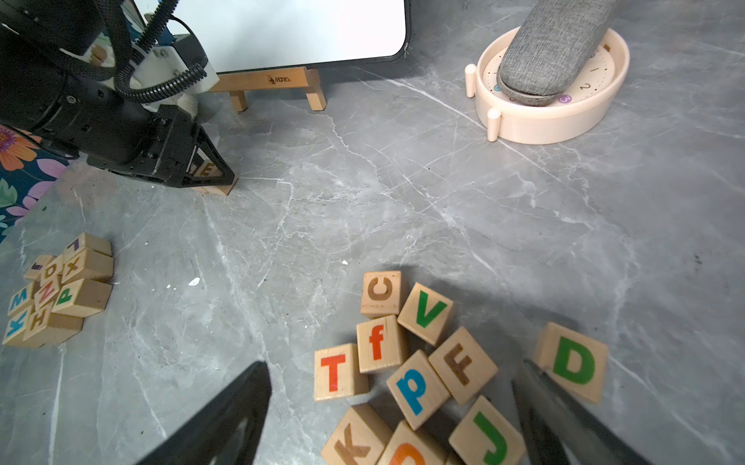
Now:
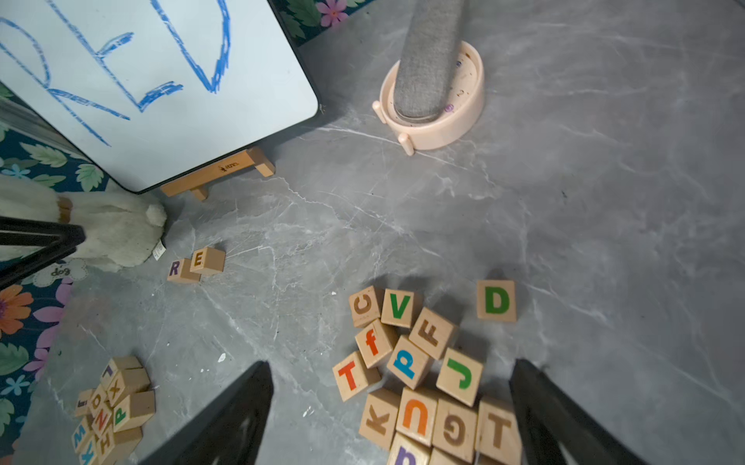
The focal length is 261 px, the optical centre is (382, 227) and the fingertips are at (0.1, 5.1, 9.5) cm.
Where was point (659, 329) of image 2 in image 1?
out of view
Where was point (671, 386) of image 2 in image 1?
out of view
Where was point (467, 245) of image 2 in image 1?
[536, 272]
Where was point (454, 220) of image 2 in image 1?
[526, 235]
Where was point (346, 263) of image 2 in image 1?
[371, 234]
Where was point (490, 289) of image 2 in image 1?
[567, 342]
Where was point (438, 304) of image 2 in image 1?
[475, 331]
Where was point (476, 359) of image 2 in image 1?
[519, 430]
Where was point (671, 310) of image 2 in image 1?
out of view
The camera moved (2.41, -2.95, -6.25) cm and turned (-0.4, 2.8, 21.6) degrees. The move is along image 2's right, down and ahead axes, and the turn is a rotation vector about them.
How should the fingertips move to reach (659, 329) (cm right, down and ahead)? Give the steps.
In image 1: out of view, so can't triangulate
Estimated depth: about 19.2 cm
Right of the camera: about 20.4 cm
Down from the camera: about 7.1 cm
Offset = (right, down, depth) - fingertips = (20.4, 7.1, 19.2) - (0.1, 5.1, 9.5) = (20.3, 2.0, 9.7) cm
Between the fingers? no
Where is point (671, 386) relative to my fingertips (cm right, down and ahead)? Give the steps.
In image 1: out of view, so can't triangulate
Estimated depth: about 18.1 cm
Right of the camera: about 20.1 cm
Down from the camera: about 10.4 cm
Offset = (right, down, depth) - fingertips = (20.1, 10.4, 18.1) - (0.1, 5.1, 9.5) = (20.0, 5.3, 8.6) cm
Between the fingers? no
